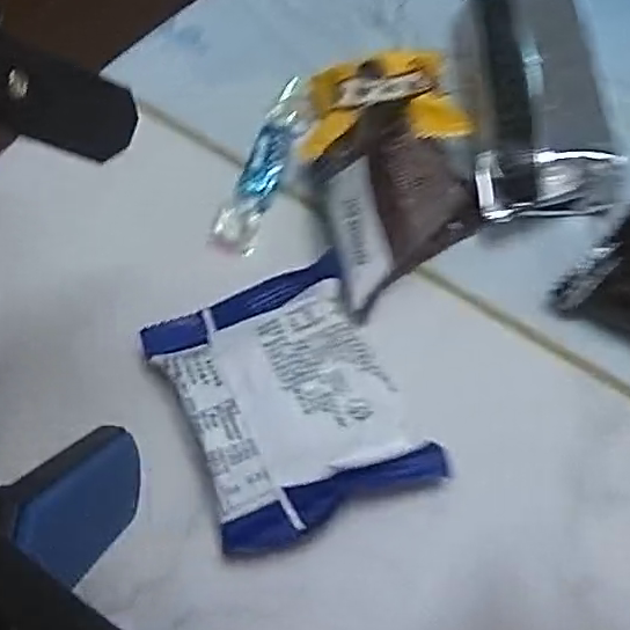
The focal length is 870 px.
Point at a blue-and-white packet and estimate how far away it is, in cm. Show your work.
Pixel: (285, 392)
Endpoints: (199, 444), (384, 367)
Size in pixels = √((384 - 199)² + (444 - 367)²) = 200 px
Physical size ≈ 5.6 cm
Distance = focal length × physical size / size in pixels = 870 × 5.6 / 200 = 24.4 cm
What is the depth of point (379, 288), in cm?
27.0
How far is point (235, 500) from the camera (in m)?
0.222
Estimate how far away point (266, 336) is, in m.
0.247
